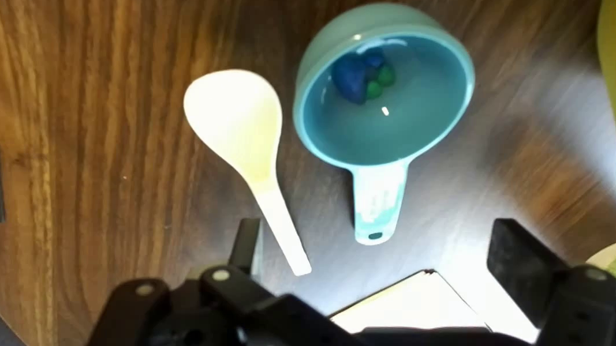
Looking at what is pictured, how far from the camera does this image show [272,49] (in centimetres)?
16.4

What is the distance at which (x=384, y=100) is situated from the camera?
0.167m

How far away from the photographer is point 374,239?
23.8 cm

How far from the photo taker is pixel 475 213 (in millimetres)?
247

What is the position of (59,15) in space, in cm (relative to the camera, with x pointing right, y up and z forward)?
(-8.6, 5.4, 14.5)

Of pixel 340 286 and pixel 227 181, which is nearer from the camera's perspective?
pixel 227 181

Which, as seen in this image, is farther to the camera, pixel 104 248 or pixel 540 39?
pixel 104 248

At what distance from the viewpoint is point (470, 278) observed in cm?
29.2

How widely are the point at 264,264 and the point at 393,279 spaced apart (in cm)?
8.9

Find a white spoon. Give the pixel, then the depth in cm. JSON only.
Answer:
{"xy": [246, 145], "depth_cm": 18.1}

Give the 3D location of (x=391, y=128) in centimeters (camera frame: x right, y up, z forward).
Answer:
(3.3, 1.8, 17.0)

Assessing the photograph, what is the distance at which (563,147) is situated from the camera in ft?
0.728

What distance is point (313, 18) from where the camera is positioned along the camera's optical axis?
159 millimetres

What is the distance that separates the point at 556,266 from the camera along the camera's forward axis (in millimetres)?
126

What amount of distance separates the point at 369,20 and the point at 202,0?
5.9 cm

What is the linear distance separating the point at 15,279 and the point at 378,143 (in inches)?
8.35

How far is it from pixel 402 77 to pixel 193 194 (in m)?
0.112

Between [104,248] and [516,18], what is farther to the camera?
[104,248]
